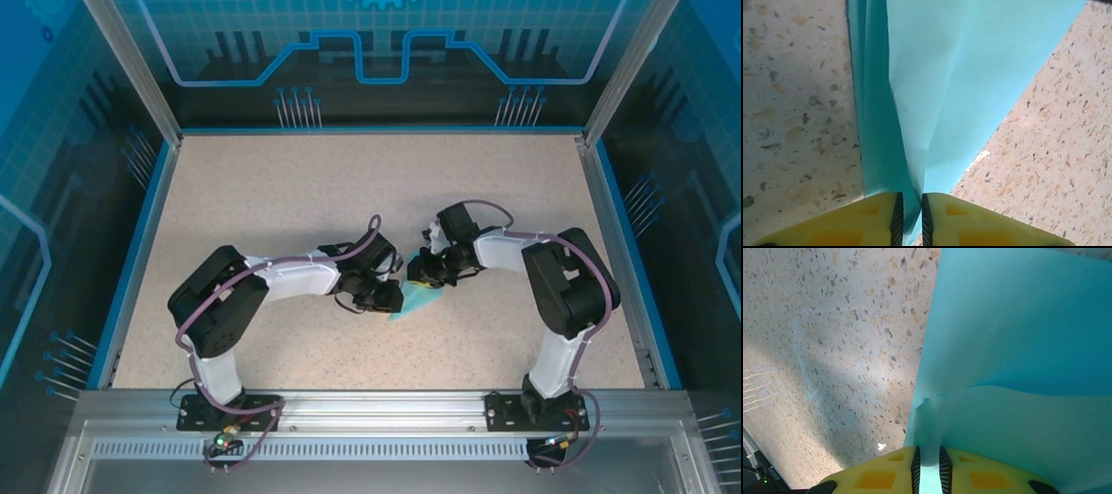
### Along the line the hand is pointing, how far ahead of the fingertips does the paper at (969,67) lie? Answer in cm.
approximately 2.7 centimeters

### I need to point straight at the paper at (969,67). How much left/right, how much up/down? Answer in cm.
right: 1.7 centimeters / up: 3.0 centimeters

